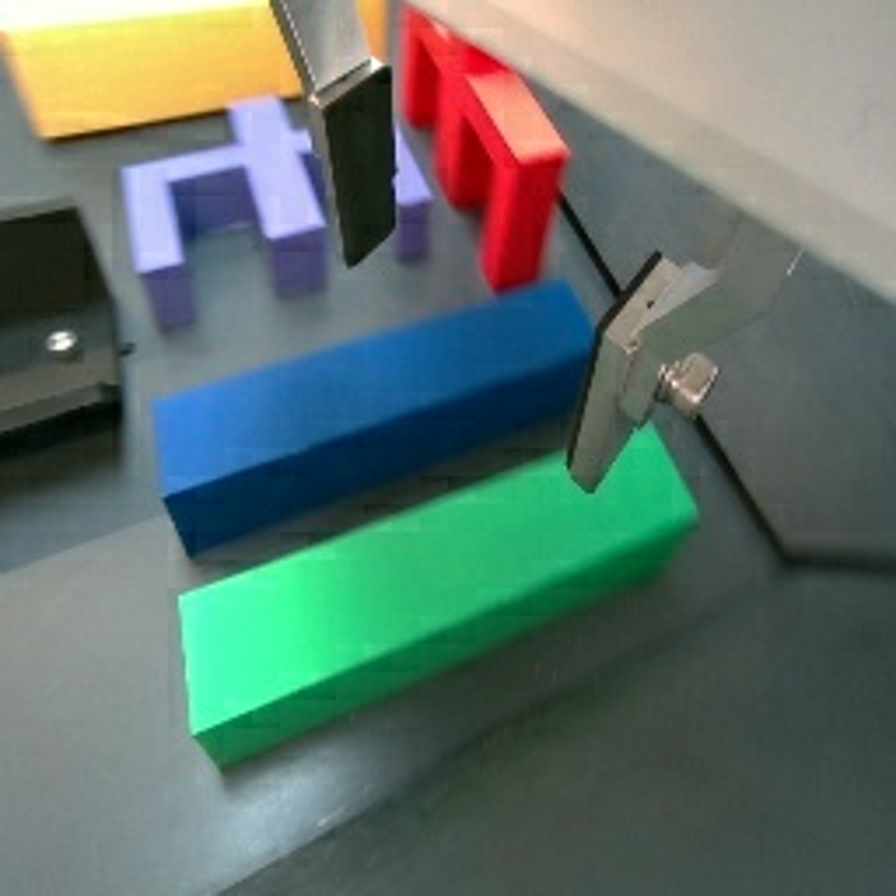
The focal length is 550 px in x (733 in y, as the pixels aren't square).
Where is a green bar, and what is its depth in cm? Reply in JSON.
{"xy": [278, 652], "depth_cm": 18.4}
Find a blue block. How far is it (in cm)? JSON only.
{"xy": [239, 456], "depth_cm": 21.5}
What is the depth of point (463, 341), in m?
0.254
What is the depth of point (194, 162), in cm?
30.4
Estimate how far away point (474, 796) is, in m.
0.184
